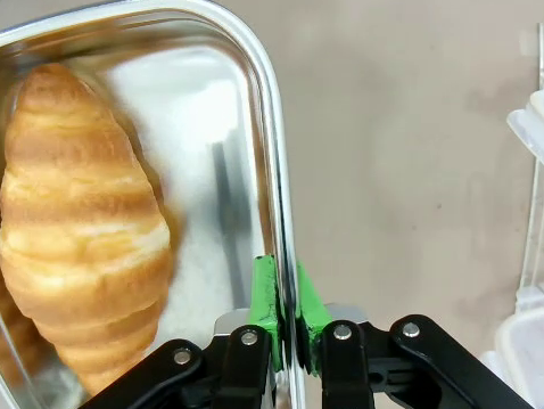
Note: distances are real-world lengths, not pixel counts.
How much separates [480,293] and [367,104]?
19.6 cm

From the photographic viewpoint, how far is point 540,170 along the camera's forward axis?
291 millimetres

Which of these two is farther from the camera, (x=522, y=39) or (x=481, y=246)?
(x=481, y=246)

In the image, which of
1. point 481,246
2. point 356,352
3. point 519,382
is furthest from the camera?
point 481,246

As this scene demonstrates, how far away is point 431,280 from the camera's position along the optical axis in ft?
1.065

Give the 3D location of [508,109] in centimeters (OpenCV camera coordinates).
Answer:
(18.2, -7.3, 27.7)

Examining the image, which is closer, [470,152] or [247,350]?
[247,350]

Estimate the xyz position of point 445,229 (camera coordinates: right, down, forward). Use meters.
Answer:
(0.139, 0.021, 0.310)

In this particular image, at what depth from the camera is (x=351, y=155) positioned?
11.63 inches

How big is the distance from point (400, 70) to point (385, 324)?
21.1 cm

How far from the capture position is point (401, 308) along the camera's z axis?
1.094ft

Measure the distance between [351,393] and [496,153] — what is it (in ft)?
0.896

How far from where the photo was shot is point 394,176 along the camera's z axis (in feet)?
0.980

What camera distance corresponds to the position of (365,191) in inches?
11.95

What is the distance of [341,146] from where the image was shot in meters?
0.294

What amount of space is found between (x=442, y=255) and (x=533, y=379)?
132mm

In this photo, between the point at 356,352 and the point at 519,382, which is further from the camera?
the point at 519,382

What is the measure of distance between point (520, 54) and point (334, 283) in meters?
0.238

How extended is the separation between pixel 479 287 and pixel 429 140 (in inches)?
5.60

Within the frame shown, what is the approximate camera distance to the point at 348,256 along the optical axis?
32.1cm

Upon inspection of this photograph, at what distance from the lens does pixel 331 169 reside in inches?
11.79

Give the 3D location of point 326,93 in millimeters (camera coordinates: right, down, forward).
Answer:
(38, -78, 283)

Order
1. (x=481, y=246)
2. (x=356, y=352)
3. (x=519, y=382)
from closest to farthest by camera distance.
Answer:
(x=356, y=352)
(x=519, y=382)
(x=481, y=246)
